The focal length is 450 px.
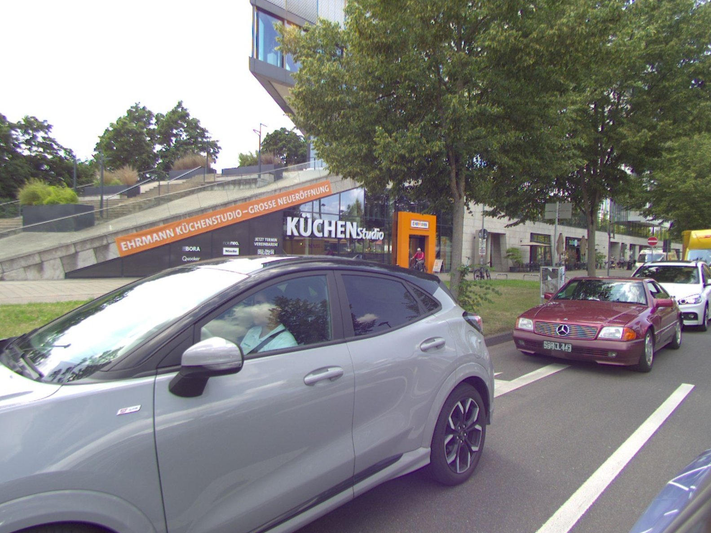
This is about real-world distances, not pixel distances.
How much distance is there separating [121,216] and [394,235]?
16635 millimetres

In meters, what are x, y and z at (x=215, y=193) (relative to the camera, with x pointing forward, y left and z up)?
(24.48, 7.85, 3.95)

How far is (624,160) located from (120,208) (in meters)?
22.2

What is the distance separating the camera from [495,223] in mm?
39896

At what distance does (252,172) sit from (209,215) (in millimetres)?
6442

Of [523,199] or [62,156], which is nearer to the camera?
[523,199]

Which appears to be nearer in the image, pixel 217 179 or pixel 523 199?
pixel 523 199

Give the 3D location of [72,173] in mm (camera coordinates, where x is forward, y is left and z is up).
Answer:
(44559, 29516, 9394)

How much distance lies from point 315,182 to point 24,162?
3286cm

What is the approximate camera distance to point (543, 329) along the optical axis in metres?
6.87

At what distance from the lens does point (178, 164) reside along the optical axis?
109 feet

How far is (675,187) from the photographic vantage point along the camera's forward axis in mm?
29783

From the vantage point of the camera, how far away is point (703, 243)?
18.4 m

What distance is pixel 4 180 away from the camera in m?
35.3

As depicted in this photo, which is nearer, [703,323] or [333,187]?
[703,323]

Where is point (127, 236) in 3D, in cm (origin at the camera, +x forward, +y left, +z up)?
(1806, 956, 119)

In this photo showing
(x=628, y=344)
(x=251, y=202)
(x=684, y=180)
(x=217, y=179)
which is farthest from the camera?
(x=684, y=180)

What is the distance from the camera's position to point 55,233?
19.0 metres

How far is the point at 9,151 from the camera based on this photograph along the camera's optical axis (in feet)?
119

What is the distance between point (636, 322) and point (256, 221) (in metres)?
18.4

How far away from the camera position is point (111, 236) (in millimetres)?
17620

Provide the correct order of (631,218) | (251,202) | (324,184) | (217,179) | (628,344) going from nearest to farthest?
1. (628,344)
2. (251,202)
3. (324,184)
4. (217,179)
5. (631,218)

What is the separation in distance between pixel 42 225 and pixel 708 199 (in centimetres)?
3829
